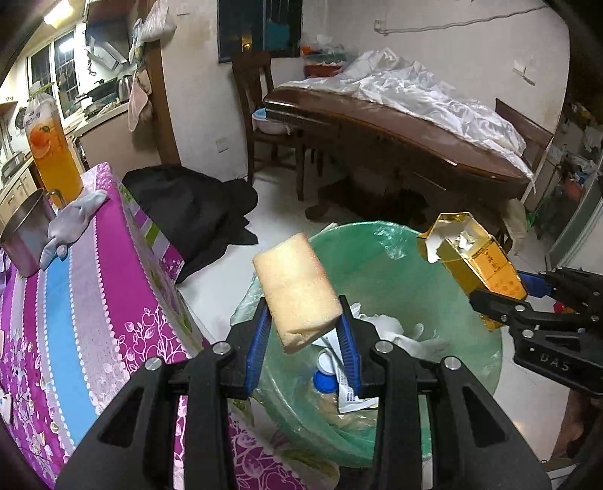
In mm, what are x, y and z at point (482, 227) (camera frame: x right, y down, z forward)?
(151, -18, 152)

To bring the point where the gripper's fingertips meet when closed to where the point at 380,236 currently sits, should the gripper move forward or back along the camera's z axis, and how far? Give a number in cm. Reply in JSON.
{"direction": "forward", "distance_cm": 12.7}

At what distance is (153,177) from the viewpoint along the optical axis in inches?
43.51

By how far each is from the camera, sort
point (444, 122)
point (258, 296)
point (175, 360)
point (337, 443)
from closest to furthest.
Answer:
point (337, 443) < point (175, 360) < point (258, 296) < point (444, 122)

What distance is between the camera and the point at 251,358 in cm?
7.6

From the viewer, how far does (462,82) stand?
3.008 feet

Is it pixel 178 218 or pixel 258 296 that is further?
pixel 178 218

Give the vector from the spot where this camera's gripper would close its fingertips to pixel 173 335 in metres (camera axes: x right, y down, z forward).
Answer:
(-0.110, 0.038, 0.033)

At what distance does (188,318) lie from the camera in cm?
45.4

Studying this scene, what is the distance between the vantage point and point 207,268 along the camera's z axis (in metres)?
1.108

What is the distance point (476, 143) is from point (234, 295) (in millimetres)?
1107

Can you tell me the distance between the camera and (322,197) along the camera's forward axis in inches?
46.87

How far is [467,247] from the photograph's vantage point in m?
0.152

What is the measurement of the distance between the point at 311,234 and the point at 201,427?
1.232 m

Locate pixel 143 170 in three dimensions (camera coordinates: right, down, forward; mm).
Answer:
(-1030, -501, 1155)

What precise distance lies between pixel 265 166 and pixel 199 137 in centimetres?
61.9

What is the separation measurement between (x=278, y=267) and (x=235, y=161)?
5.330 ft

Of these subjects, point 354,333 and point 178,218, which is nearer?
point 354,333

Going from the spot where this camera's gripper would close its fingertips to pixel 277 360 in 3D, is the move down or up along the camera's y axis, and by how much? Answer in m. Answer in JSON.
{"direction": "down", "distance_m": 0.054}

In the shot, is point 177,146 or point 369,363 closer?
point 369,363

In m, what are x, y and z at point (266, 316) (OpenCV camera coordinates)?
(-0.018, 0.031, 0.104)

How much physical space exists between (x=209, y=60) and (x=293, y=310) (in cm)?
148.5

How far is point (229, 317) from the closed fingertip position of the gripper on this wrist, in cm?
90.8

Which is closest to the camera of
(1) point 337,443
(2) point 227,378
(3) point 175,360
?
(2) point 227,378

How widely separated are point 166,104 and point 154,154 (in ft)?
1.446

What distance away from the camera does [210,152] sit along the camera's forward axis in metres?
1.335

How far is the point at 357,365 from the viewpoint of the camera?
72 mm
